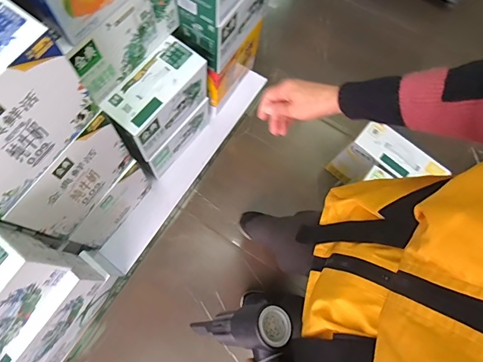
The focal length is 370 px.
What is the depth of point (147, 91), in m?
0.98
